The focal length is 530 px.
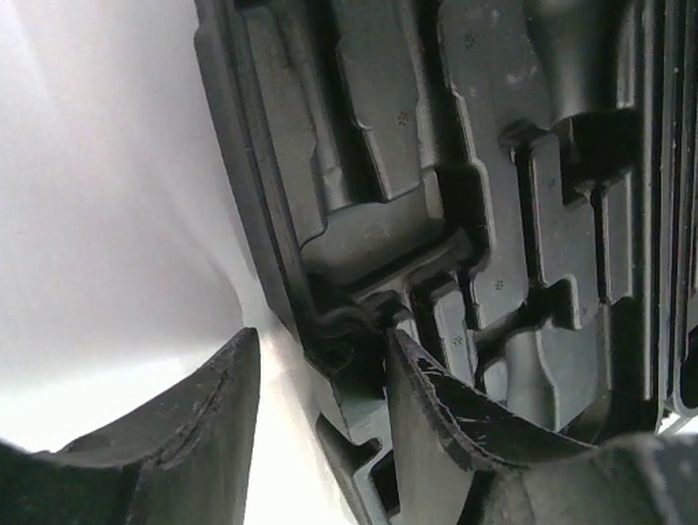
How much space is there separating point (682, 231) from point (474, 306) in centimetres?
10.9

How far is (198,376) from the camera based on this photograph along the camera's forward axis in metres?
0.104

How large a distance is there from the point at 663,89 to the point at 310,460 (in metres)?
0.167

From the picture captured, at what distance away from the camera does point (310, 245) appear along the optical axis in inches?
5.26

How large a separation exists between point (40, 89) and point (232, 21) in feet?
0.146

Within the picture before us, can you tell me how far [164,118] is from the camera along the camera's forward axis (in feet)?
0.410

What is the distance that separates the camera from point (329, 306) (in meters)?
0.136

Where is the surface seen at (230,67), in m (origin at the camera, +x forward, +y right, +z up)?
(0.103, -0.023, 0.038)

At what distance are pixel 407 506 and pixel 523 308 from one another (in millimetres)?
105

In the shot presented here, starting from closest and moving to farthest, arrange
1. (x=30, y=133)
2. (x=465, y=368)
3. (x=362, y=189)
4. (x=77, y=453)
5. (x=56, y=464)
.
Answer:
(x=56, y=464)
(x=77, y=453)
(x=30, y=133)
(x=362, y=189)
(x=465, y=368)

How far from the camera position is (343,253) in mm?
141

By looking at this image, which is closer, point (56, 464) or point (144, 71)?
point (56, 464)

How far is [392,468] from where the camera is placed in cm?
15.7

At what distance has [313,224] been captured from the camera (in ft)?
0.414

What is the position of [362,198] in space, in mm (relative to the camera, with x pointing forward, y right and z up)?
(132, 3, 16)

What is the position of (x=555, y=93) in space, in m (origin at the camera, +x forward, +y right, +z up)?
(0.167, 0.063, 0.052)

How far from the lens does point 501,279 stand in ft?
0.534

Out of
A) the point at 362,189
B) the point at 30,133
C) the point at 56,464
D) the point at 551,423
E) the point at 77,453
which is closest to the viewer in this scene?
the point at 56,464

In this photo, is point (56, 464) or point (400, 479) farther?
point (400, 479)

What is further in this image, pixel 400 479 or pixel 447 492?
pixel 400 479

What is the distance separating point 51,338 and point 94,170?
4.1cm

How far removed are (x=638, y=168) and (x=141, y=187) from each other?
0.158 m

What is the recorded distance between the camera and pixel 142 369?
0.450 ft
